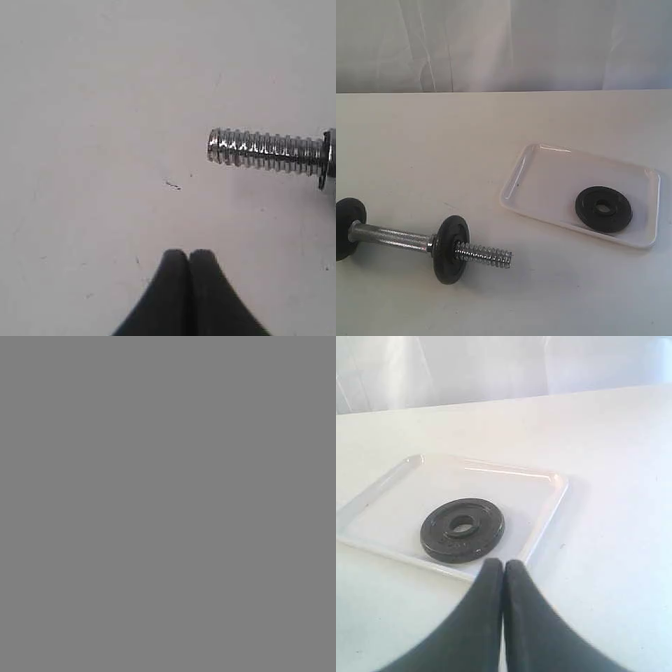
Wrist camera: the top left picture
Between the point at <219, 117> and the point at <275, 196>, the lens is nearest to the point at <275, 196>.
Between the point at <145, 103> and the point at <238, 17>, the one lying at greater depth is the point at <238, 17>.
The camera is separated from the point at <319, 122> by 35.4 centimetres.
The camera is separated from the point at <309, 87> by 38.8 centimetres.
